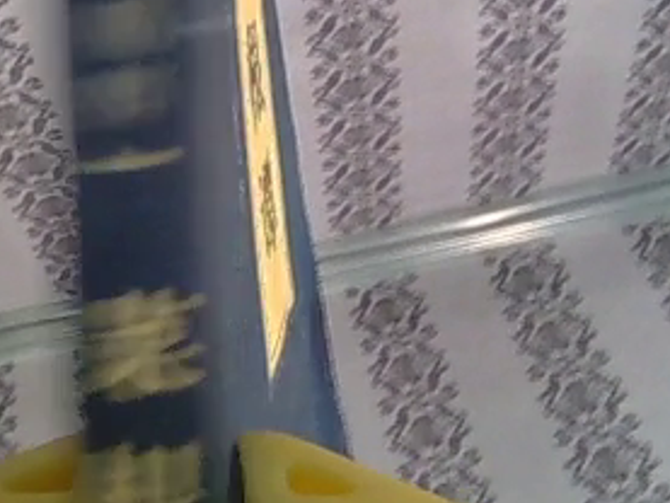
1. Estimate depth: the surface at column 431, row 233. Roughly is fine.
949 millimeters
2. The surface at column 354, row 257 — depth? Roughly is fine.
942 millimeters
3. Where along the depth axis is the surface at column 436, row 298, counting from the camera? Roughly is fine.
935 millimeters
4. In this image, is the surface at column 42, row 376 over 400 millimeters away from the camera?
yes
